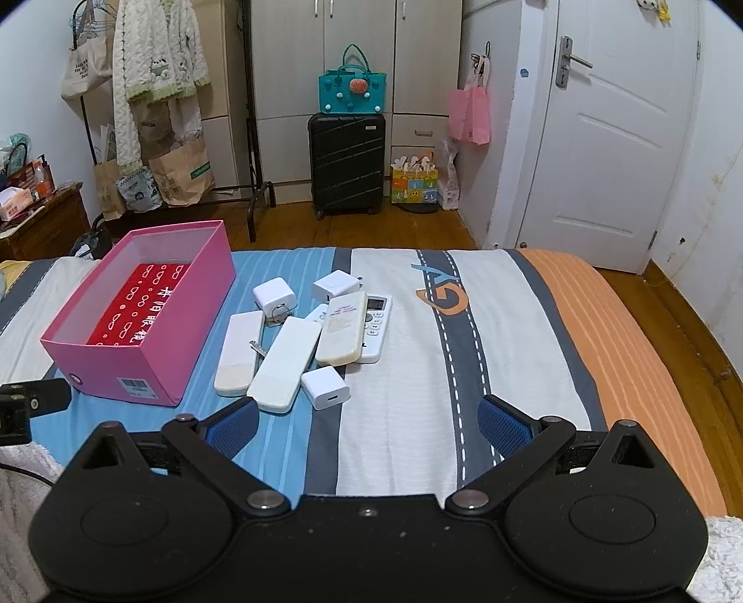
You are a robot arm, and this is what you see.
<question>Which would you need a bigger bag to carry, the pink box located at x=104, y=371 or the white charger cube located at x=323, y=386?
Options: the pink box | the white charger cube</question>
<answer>the pink box</answer>
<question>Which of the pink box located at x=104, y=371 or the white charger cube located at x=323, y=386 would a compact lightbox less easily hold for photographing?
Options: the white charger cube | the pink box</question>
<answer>the pink box</answer>
